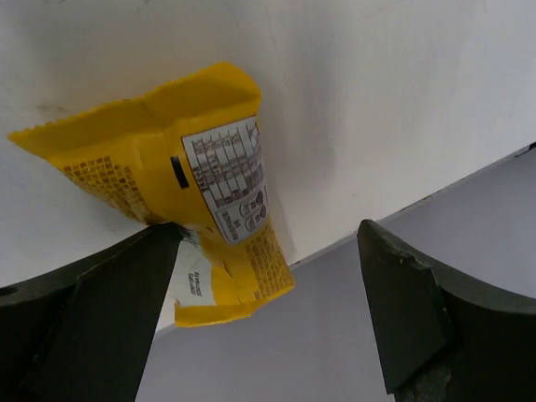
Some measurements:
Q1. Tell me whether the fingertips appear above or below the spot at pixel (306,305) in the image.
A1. above

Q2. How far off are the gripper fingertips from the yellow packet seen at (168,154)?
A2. ~0.060 meters

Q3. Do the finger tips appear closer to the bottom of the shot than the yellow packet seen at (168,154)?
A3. yes

